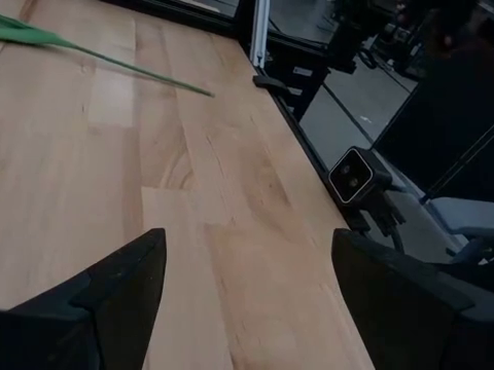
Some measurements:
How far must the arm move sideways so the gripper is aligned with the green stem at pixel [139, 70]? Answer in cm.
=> 11.3 to the left
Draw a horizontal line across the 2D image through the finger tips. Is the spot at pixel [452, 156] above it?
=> yes
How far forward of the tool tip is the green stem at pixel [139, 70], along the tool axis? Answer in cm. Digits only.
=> 33.3
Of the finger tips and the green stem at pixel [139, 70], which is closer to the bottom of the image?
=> the finger tips
